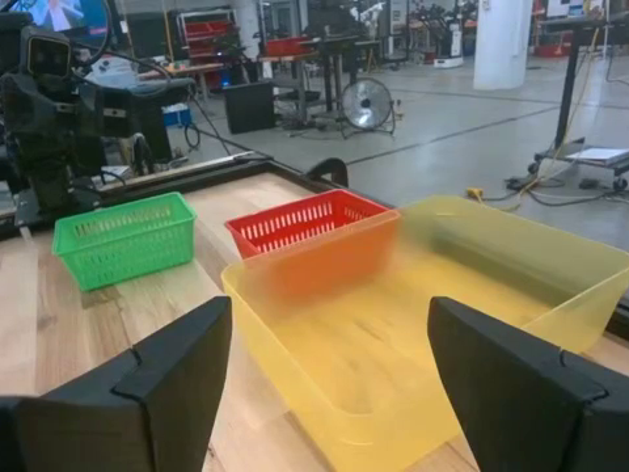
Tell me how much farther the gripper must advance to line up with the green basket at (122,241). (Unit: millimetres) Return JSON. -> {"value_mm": 334}
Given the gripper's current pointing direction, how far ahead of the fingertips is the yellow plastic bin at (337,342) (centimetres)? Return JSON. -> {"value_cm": 20.1}
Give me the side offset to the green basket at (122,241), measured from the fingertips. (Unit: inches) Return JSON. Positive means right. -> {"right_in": -7.6}
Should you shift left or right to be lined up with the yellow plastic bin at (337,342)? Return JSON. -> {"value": "right"}
